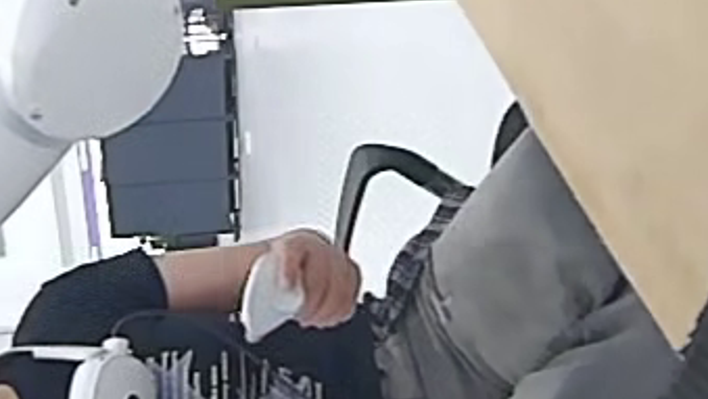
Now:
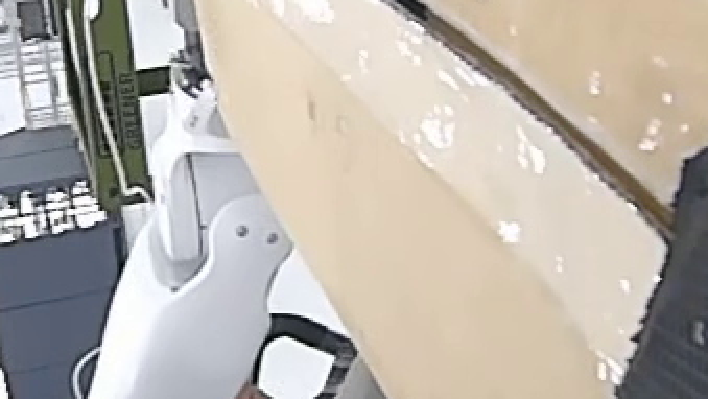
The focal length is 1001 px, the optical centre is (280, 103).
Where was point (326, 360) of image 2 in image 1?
[432, 201]
